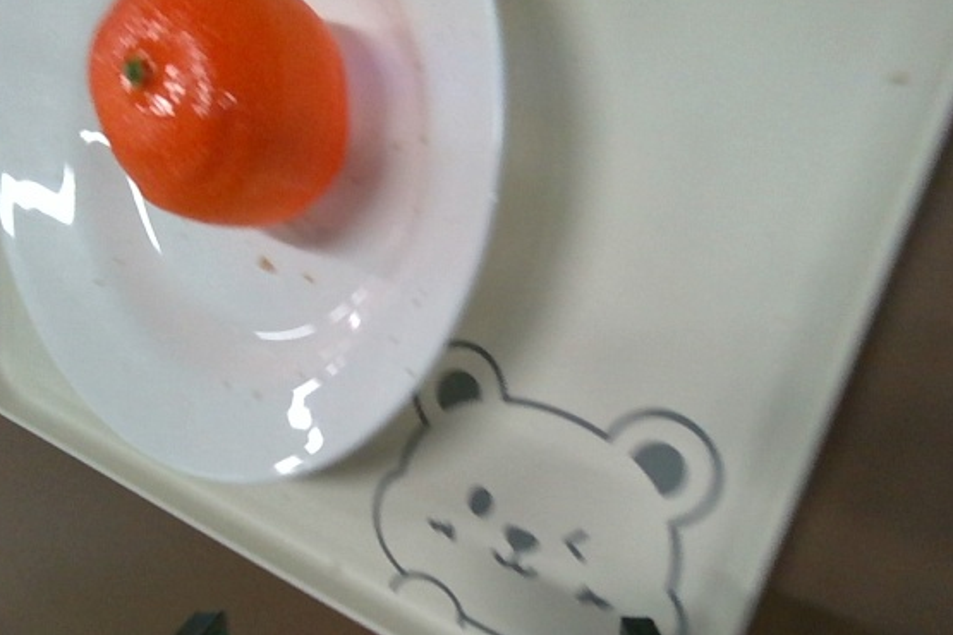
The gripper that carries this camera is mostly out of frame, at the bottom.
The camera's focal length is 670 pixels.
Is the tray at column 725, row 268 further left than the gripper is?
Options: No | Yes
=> No
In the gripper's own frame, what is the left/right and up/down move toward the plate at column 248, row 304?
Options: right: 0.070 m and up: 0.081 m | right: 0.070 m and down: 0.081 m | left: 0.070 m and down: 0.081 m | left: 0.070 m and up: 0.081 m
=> left: 0.070 m and up: 0.081 m
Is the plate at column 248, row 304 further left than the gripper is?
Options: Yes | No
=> Yes
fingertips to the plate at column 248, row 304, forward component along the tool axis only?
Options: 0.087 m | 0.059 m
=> 0.087 m
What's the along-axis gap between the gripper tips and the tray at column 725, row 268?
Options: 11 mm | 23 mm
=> 23 mm
